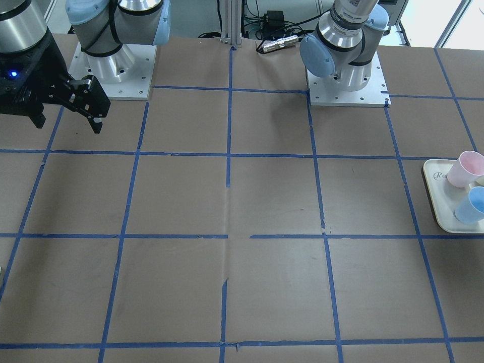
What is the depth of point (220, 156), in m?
0.962
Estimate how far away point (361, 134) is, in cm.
103.3
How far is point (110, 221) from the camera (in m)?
0.859
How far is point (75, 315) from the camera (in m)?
0.747
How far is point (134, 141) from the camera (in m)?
0.980
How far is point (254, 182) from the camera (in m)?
0.930
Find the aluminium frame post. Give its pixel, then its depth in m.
(231, 34), 1.158 m
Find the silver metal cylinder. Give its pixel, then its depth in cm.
(267, 47), 116.7 cm
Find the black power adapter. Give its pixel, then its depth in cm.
(274, 19), 226.8 cm
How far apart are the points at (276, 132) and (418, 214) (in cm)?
44.1
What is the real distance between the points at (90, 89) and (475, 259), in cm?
90.6
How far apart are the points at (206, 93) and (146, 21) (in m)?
0.263
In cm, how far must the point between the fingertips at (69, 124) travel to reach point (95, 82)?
11.5
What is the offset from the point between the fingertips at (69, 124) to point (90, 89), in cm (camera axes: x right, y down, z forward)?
7.3, -3.3, -8.6
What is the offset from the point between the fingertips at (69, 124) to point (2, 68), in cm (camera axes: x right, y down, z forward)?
1.4, -3.4, -16.8
